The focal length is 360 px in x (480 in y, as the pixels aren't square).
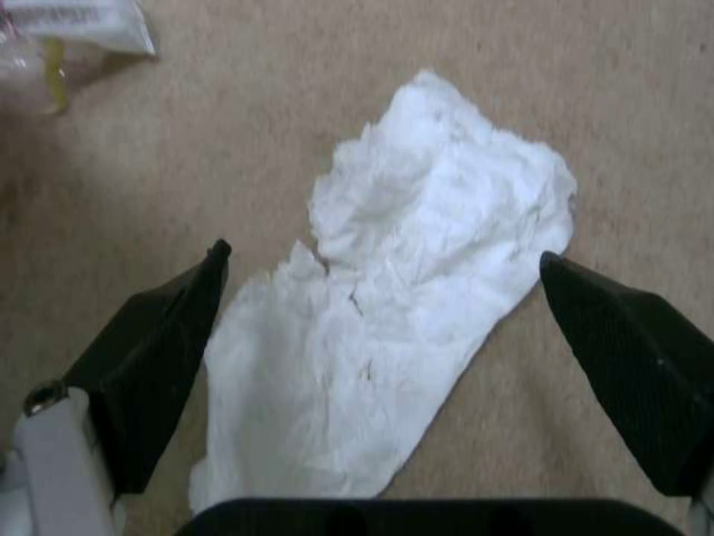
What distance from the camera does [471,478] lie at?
0.141m

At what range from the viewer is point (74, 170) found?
0.643 feet

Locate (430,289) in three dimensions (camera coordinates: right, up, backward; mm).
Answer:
(33, -6, -170)

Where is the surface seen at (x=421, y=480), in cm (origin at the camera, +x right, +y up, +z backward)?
(2.4, -6.1, -14.1)

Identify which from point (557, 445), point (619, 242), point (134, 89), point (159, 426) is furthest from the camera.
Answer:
point (134, 89)

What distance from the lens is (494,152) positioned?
7.69 inches

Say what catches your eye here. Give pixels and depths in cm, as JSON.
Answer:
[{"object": "pale scrap", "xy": [67, 30], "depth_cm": 22.3}, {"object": "tissue", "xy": [386, 313], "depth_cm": 16.6}]

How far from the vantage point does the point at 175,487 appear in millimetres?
152

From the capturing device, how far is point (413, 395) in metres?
0.153

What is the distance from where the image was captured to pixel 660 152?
7.70 inches

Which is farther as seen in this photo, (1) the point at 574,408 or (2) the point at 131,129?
(2) the point at 131,129

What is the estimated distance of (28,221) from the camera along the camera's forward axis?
187 millimetres

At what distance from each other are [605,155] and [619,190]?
1.8 centimetres

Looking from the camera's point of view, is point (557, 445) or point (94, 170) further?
point (94, 170)

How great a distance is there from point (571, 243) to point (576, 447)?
0.241ft

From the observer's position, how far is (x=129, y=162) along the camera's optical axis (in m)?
0.196

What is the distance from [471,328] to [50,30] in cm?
27.9

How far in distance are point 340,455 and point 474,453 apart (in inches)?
2.10
